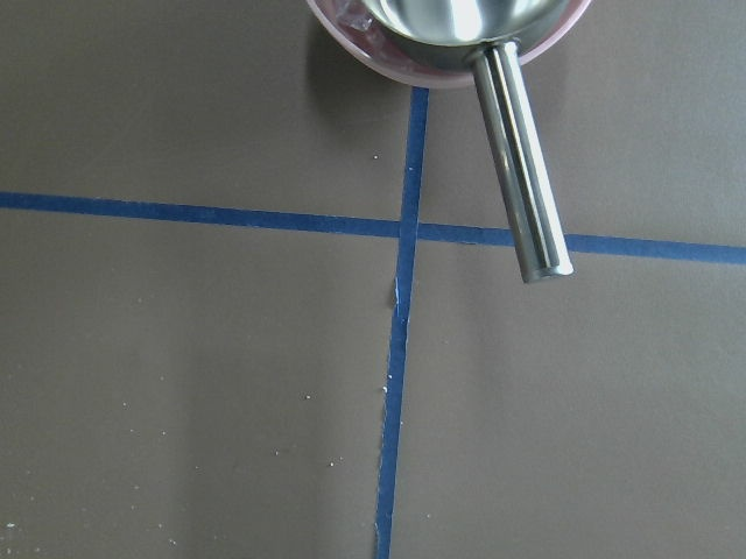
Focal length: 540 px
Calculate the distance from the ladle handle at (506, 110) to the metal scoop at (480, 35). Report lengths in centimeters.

~3.8 centimeters

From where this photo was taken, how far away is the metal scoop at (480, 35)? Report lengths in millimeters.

~225 millimeters

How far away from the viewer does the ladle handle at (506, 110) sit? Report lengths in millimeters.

~212 millimeters

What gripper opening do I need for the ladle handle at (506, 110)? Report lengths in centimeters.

~1.8 centimeters

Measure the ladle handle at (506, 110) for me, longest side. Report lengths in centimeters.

~9.5 centimeters

